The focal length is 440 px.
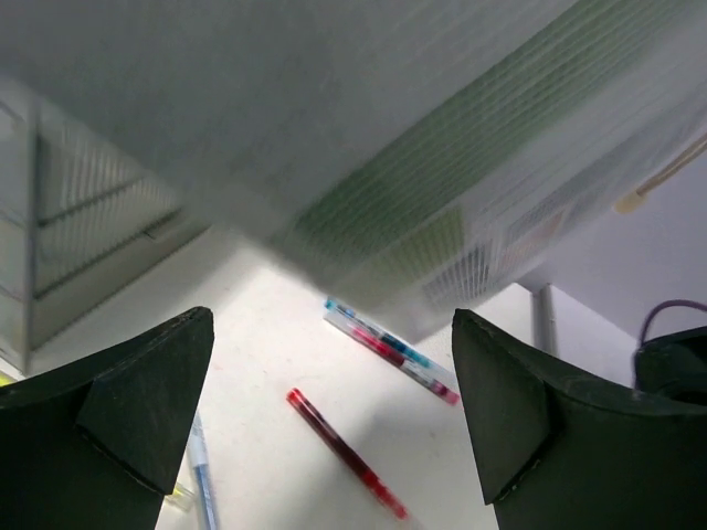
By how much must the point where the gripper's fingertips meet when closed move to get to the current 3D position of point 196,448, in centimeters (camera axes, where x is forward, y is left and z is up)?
(10.7, 8.3, -9.0)

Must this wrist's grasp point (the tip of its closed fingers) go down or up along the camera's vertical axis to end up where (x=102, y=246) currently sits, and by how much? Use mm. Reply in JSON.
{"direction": "up", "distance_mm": 30}

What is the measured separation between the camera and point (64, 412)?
7.3 cm

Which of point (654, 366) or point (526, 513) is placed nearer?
point (526, 513)

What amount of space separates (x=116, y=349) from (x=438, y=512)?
0.28 meters

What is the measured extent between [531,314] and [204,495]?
18.85 inches

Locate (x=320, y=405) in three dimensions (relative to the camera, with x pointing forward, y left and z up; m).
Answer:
(0.324, 0.018, -0.102)

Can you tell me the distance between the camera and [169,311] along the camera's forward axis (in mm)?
319

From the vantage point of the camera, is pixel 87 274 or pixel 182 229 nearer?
pixel 87 274

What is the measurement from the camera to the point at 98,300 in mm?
288

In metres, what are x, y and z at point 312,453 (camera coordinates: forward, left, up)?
(0.294, 0.023, -0.125)

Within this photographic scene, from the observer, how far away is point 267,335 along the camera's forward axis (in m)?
0.35

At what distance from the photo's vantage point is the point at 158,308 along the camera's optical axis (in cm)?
31.6

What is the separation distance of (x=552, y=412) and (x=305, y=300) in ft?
1.07

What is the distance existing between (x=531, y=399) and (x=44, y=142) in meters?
0.19

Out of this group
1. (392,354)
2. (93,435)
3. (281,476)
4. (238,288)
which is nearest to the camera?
(93,435)

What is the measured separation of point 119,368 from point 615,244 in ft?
2.22

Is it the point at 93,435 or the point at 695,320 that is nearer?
the point at 93,435

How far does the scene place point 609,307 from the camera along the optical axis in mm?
659

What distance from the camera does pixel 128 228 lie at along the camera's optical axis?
0.26 m

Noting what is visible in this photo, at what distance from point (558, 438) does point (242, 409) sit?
0.25 metres

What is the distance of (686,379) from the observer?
345 millimetres

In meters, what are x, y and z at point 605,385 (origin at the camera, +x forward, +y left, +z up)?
(0.081, -0.049, -0.022)

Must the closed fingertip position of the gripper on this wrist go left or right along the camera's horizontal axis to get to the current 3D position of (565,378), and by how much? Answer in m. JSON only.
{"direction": "right", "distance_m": 0.048}

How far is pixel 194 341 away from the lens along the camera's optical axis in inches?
5.25

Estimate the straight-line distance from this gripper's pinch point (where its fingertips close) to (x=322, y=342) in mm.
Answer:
224

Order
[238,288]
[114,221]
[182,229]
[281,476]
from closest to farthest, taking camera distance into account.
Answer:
1. [114,221]
2. [281,476]
3. [182,229]
4. [238,288]
